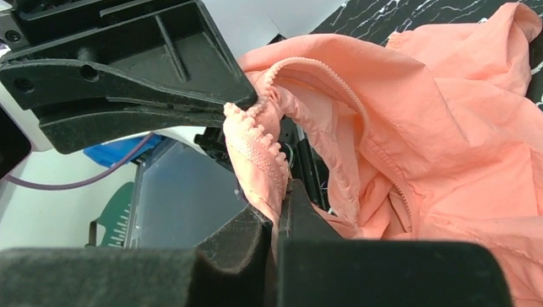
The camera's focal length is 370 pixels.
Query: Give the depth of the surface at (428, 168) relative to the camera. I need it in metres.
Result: ~0.31 m
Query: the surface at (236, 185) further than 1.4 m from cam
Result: No
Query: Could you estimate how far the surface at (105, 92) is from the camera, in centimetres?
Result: ~18 cm
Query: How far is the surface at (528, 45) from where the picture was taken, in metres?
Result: ~0.34 m
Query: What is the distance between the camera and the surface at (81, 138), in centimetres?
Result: ~20 cm
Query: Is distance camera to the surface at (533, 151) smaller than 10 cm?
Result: No
